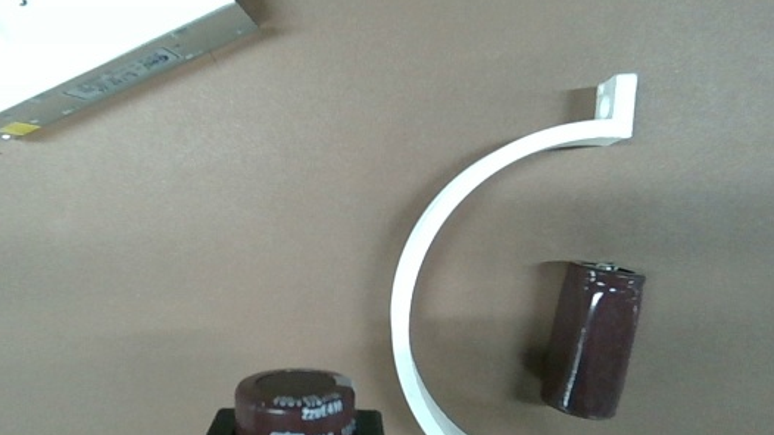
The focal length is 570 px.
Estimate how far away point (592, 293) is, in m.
0.227
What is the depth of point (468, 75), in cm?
24.6
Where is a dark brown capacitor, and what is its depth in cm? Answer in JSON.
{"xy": [601, 293], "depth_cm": 22.6}
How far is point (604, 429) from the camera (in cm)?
25.9
